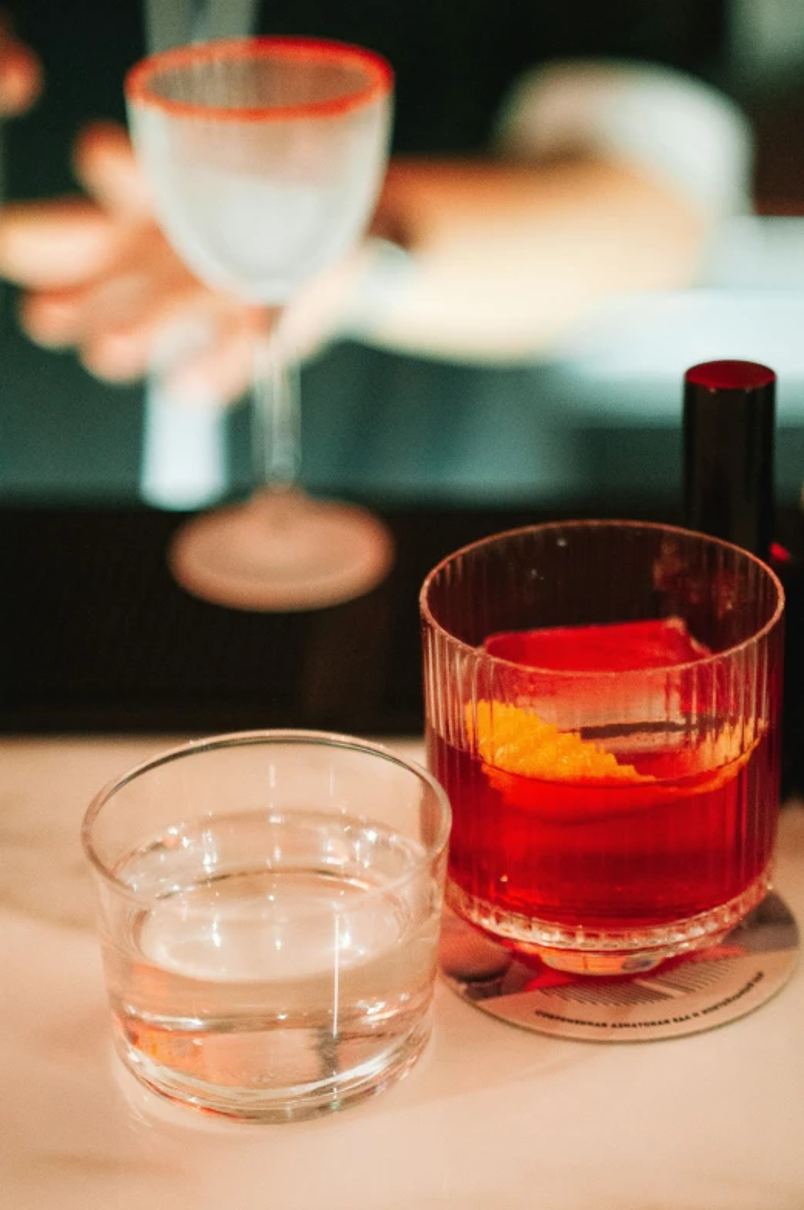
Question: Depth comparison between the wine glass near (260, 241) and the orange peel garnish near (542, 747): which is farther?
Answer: wine glass

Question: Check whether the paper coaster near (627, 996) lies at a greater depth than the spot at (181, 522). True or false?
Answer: False.

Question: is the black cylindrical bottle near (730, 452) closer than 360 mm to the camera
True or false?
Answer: False.

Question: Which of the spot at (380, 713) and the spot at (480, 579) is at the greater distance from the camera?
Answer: spot at (380, 713)

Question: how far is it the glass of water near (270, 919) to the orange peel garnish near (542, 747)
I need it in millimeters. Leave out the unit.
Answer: 80

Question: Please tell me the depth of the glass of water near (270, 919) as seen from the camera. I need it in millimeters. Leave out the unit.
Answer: 572

